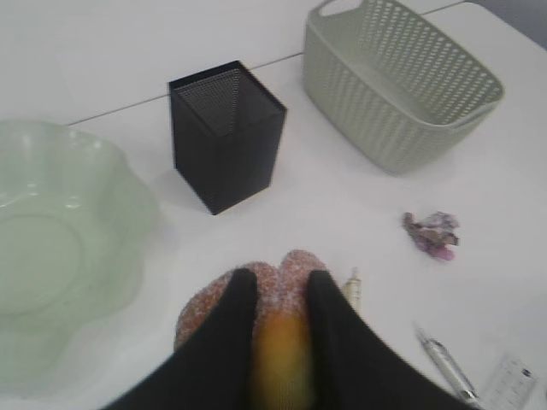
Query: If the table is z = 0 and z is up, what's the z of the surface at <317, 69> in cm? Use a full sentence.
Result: Measured up from the table, the surface at <317, 69> is at 5.3 cm.
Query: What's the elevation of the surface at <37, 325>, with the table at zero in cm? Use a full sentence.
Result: Measured up from the table, the surface at <37, 325> is at 0.0 cm.
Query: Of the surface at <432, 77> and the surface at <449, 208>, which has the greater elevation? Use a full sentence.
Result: Of the surface at <432, 77> and the surface at <449, 208>, the surface at <432, 77> is higher.
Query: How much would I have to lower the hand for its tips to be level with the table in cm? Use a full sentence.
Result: To bring its tips level with the table, the hand must descend 22.9 cm.
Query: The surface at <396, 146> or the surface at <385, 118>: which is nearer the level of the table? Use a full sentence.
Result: Of the surface at <396, 146> and the surface at <385, 118>, the surface at <396, 146> is lower.
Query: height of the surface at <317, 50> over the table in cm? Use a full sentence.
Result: Measured up from the table, the surface at <317, 50> is at 7.4 cm.
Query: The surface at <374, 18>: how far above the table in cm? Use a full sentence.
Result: Relative to the table, the height of the surface at <374, 18> is 6.4 cm.
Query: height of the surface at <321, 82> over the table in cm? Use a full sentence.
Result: Relative to the table, the height of the surface at <321, 82> is 4.5 cm.
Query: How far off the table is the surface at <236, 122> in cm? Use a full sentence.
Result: Relative to the table, the height of the surface at <236, 122> is 4.5 cm.
